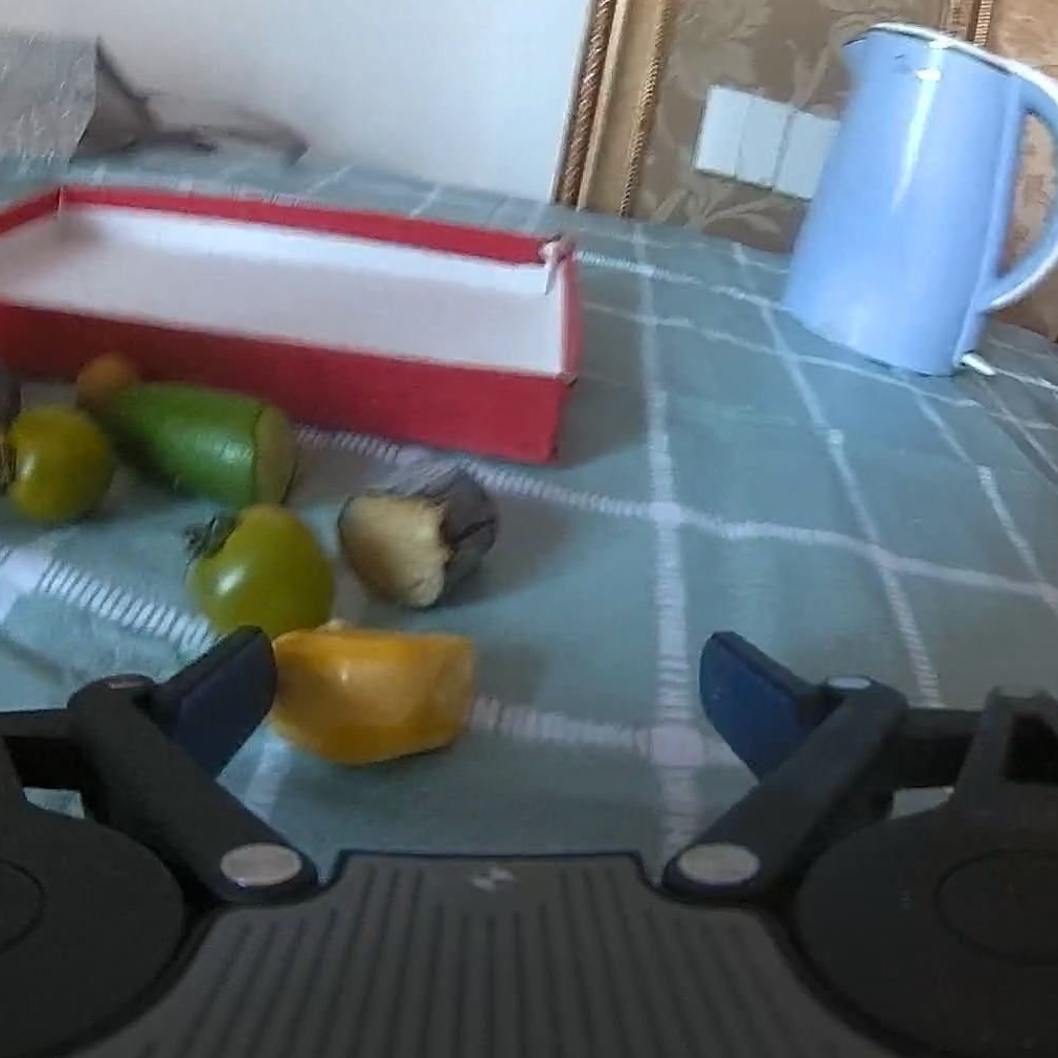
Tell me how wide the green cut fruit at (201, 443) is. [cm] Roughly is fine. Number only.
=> 3
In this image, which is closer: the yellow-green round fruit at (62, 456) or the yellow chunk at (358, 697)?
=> yellow chunk
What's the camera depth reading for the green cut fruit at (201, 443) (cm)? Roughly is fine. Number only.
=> 22
